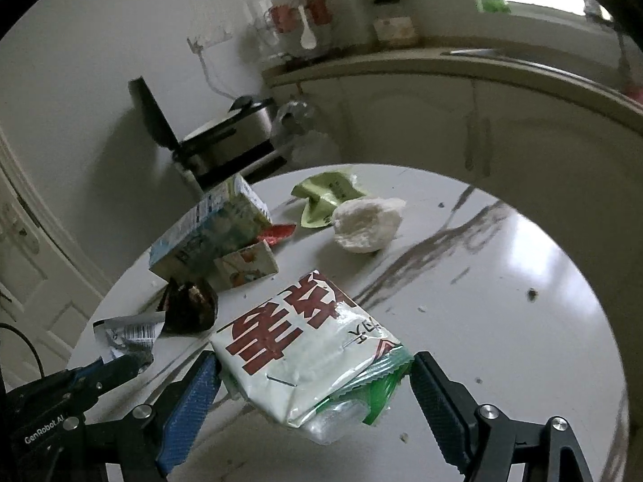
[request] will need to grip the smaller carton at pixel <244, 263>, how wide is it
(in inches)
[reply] 1.2 in
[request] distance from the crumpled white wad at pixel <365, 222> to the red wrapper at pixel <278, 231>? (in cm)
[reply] 9.4 cm
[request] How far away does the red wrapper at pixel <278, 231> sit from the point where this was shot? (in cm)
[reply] 25.9 cm
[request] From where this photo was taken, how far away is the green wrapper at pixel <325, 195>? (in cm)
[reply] 26.5 cm
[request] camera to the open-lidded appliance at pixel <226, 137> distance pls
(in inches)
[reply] 28.1 in
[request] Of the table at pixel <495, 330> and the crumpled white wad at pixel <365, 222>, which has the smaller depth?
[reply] The table
